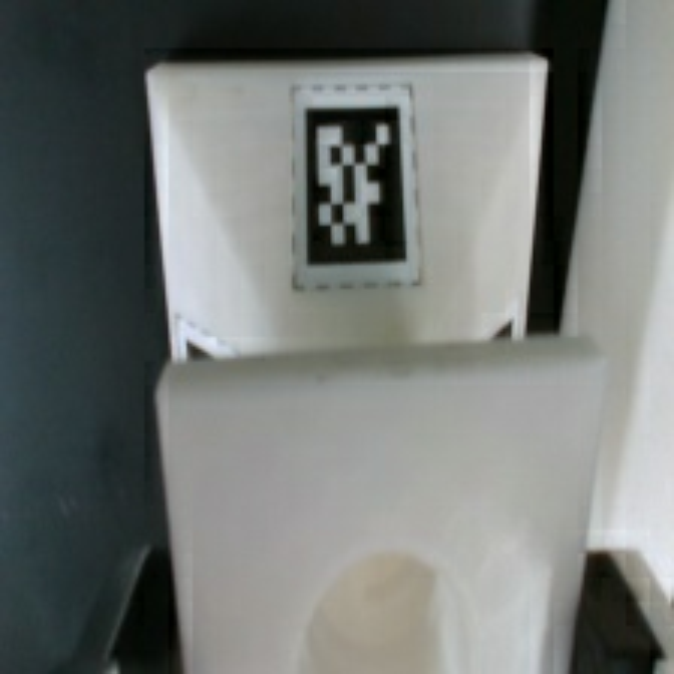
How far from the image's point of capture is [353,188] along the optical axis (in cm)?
10.6

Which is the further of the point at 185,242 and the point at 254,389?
the point at 185,242

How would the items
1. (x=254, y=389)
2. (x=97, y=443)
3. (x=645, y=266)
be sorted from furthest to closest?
1. (x=97, y=443)
2. (x=645, y=266)
3. (x=254, y=389)

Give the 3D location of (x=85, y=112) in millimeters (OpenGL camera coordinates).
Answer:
(-58, 28, -107)

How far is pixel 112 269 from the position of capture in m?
0.115

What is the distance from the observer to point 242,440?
0.076 m

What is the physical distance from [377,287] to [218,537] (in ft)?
0.150

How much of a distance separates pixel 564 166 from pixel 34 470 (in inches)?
5.62

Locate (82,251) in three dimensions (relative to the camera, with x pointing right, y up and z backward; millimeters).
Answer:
(-62, 11, -114)

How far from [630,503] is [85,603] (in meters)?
0.141

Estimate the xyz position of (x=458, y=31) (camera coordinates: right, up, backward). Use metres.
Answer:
(0.027, 0.039, -0.110)

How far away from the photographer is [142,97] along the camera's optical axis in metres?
0.108

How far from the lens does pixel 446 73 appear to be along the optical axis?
0.106m

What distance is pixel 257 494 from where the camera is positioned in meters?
0.079

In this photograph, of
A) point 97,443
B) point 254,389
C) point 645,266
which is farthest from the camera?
point 97,443

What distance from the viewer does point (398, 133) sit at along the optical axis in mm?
106

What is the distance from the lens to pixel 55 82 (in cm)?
10.5

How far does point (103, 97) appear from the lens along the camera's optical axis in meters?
0.107

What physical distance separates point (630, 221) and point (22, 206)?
0.446 feet

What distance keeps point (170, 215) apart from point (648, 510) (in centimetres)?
11.1

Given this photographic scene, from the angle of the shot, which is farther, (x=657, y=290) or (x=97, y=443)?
(x=97, y=443)

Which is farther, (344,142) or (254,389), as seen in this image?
(344,142)

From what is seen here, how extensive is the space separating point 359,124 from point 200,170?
0.035m
